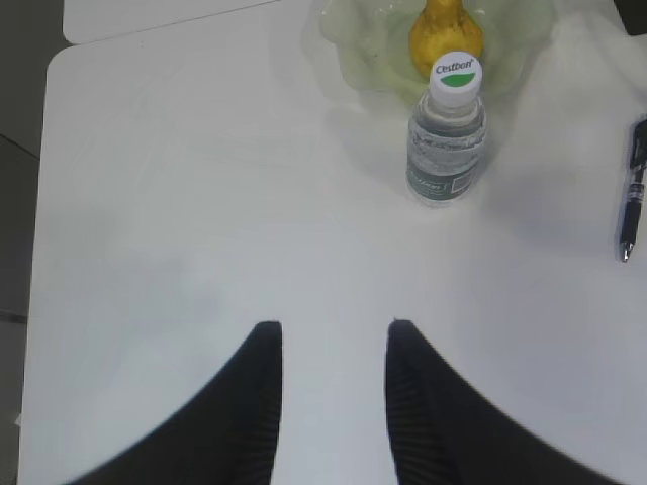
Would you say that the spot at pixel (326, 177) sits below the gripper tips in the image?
No
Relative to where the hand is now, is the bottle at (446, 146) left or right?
Right
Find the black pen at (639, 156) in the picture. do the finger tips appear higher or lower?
Lower
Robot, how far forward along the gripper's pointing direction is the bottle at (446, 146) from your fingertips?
25.8 centimetres
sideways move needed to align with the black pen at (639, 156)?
Right 27.7 centimetres
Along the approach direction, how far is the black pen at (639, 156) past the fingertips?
34.1 centimetres
